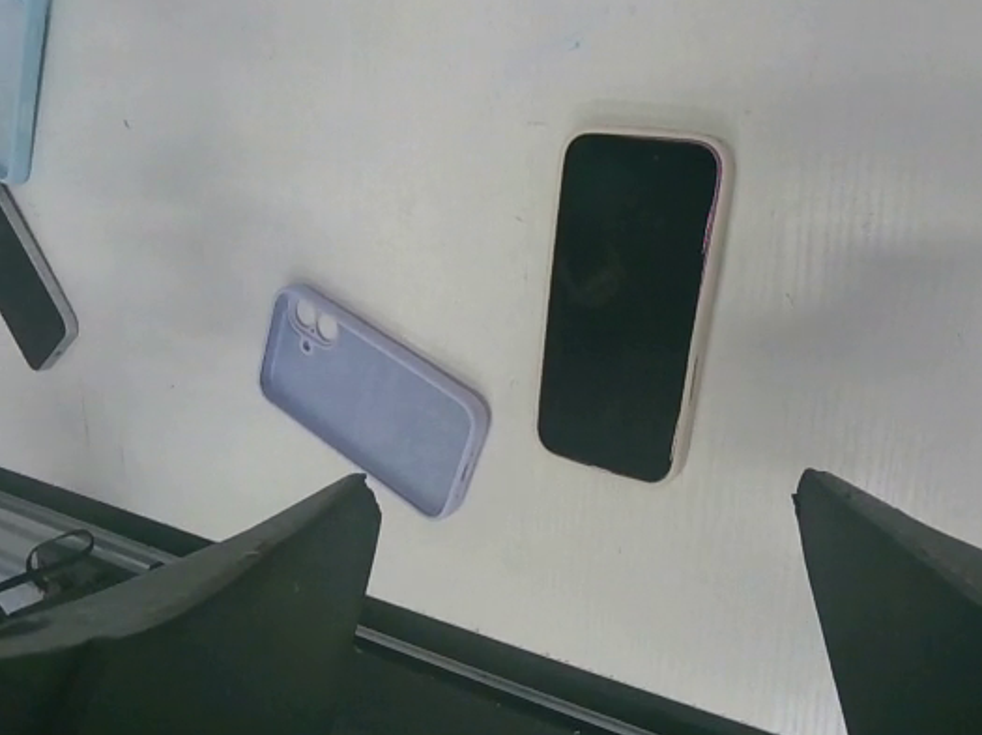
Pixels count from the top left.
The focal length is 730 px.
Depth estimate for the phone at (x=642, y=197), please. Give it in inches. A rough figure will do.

About 12in

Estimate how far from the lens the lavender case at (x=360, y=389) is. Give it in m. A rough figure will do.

About 0.41m

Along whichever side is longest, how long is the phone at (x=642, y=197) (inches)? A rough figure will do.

About 6in

